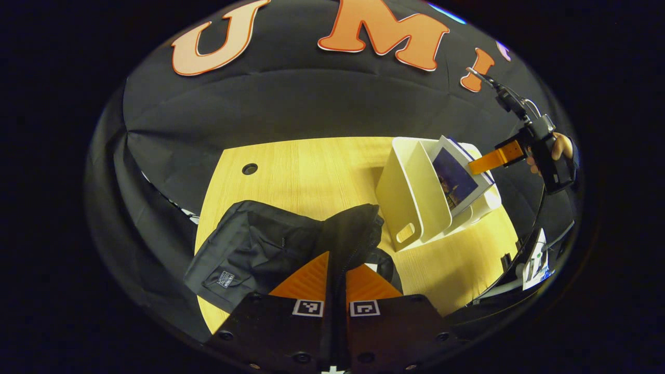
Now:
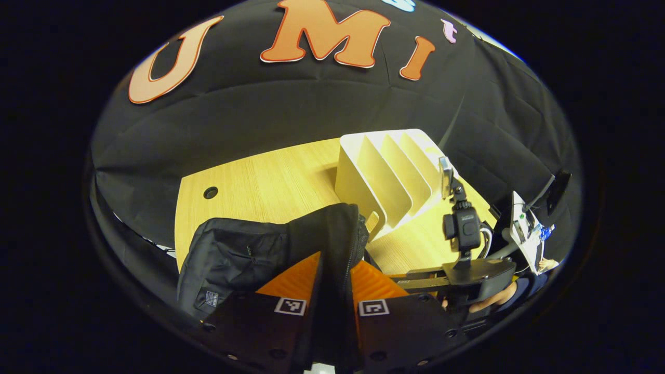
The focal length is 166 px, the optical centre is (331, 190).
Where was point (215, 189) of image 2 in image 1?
[255, 166]
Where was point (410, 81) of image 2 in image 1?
[470, 92]
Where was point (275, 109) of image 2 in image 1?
[330, 98]
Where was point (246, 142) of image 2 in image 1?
[295, 126]
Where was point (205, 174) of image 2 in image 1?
[248, 150]
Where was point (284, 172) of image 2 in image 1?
[328, 163]
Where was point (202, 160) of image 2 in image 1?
[247, 137]
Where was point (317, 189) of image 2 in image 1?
[358, 186]
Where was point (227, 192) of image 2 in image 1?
[267, 171]
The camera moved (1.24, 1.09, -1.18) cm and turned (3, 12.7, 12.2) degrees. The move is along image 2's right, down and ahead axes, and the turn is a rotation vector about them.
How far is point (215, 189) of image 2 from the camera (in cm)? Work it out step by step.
Same point in image 1: (255, 166)
Lens distortion: too large to triangulate
Estimated depth: about 46.8 cm
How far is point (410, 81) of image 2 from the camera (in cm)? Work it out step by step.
Same point in image 1: (470, 92)
Lens distortion: too large to triangulate
Estimated depth: about 50.9 cm
